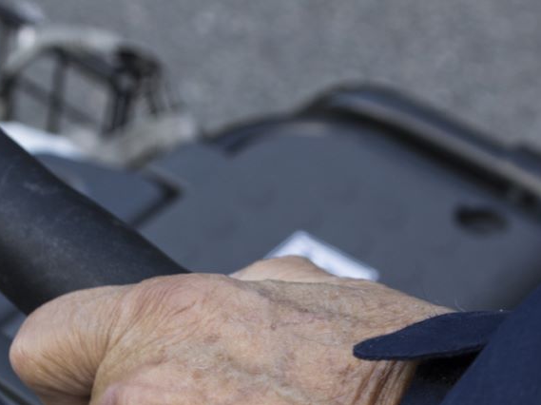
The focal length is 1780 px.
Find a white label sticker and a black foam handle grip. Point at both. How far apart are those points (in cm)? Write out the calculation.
White label sticker: pixel (324, 257), depth ≈ 59.8 cm
Black foam handle grip: pixel (17, 216), depth ≈ 45.3 cm
Offset in the image plane ≈ 9.5 cm
Depth offset = 59.8 - 45.3 = 14.5 cm
Straight-line distance = sqrt(offset in the image plane^2 + depth offset^2) = sqrt(9.5^2 + 14.5^2) = 17.3 cm
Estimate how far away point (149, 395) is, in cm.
41.6
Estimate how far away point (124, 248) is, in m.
0.448
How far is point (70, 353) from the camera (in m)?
0.433
